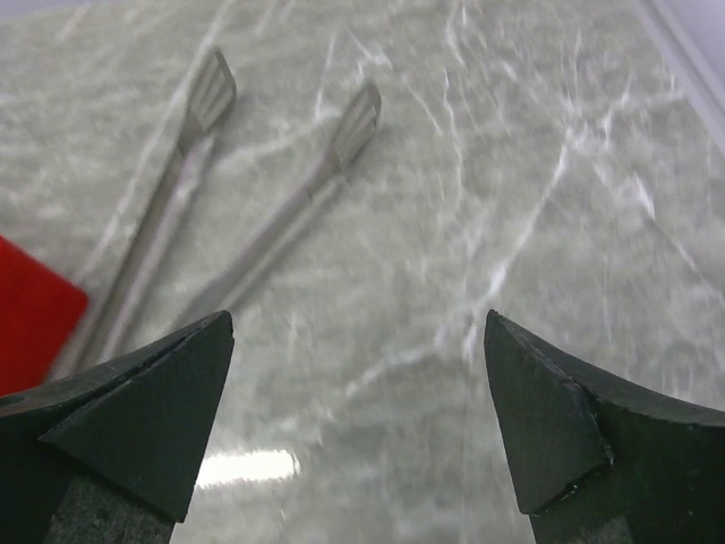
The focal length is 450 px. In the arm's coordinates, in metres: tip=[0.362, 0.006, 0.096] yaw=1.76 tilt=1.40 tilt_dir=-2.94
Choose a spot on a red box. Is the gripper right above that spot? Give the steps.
Red box: pixel (41, 305)
Spot straight below the gripper: (380, 392)
Error right in the picture: about -0.178 m
Error up in the picture: about 0.041 m
Picture right, in the arm's axes = (cos(yaw), sin(yaw)) = (cos(1.76), sin(1.76)) = (-0.188, 0.982)
Picture up, in the arm's axes = (-sin(yaw), cos(yaw)) = (-0.982, -0.188)
Move = error right * picture right + error up * picture up = -0.178 * (-0.188, 0.982) + 0.041 * (-0.982, -0.188) = (-0.007, -0.183) m
Goal = tip + move = (0.362, 0.006) + (-0.007, -0.183) = (0.355, -0.177) m
Length of the move = sqrt((-0.007)^2 + (-0.183)^2) = 0.183 m
Lined up (within 0.02 m)? 0.183 >= 0.02, so no
